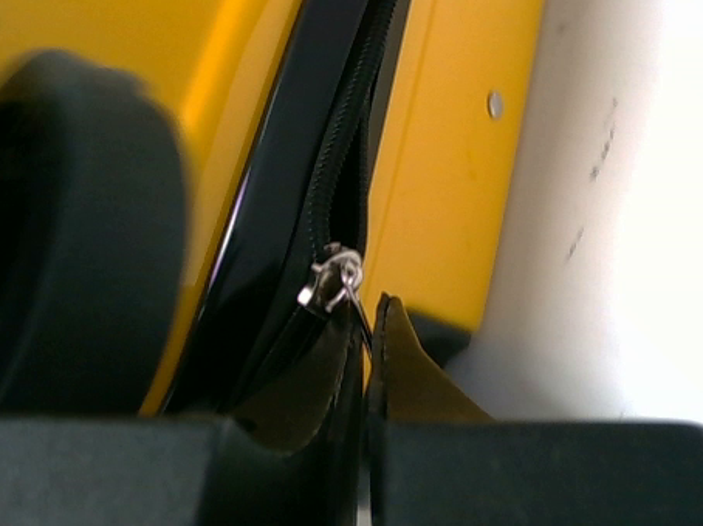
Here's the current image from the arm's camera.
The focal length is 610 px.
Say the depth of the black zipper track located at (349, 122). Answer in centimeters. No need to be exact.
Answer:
About 16 centimeters.
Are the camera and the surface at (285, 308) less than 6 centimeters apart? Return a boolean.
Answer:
False
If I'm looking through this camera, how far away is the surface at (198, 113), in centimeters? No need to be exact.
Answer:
About 14 centimeters.
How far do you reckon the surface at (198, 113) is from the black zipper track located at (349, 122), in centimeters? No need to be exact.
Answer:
About 4 centimeters.
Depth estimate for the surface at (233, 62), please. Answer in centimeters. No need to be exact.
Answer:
About 14 centimeters.
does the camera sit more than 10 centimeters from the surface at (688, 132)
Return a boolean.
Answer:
True
